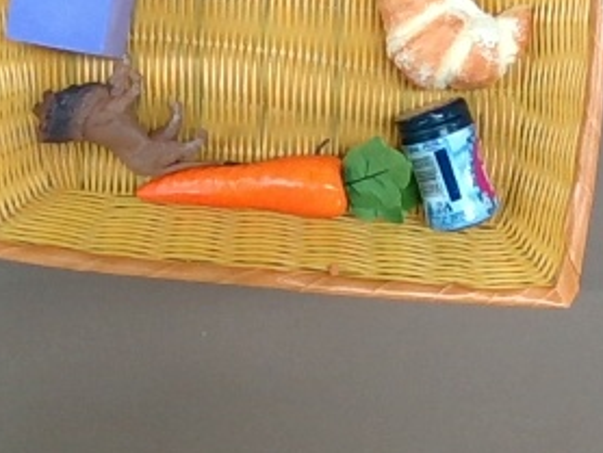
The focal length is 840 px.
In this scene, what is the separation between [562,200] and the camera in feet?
1.728

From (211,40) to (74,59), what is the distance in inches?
3.56

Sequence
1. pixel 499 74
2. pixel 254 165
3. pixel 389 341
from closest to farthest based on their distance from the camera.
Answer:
pixel 499 74 < pixel 254 165 < pixel 389 341

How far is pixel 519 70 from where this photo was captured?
542mm

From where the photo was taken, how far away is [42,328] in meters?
0.608

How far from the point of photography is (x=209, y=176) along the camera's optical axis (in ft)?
1.832

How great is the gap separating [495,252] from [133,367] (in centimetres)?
26.7

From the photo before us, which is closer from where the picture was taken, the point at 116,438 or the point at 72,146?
the point at 72,146

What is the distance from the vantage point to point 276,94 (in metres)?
0.557

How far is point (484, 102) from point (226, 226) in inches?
7.50

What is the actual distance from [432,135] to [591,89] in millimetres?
100

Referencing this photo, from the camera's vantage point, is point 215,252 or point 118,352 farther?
point 118,352

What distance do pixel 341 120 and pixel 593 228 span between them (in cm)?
18.9

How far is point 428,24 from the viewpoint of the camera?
509 mm

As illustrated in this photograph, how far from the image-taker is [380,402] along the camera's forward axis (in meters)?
0.606

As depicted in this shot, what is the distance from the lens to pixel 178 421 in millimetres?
617

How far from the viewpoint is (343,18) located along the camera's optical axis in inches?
21.36

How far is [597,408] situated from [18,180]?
431mm

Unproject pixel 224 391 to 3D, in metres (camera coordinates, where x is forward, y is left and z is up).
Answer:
(0.610, 0.054, -0.116)

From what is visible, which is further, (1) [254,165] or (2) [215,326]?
(2) [215,326]

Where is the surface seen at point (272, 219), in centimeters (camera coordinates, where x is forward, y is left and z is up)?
(56.6, 1.9, 0.5)

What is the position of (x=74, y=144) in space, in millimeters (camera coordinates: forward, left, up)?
(567, 151, 56)

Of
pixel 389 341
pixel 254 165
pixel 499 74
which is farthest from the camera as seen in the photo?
pixel 389 341
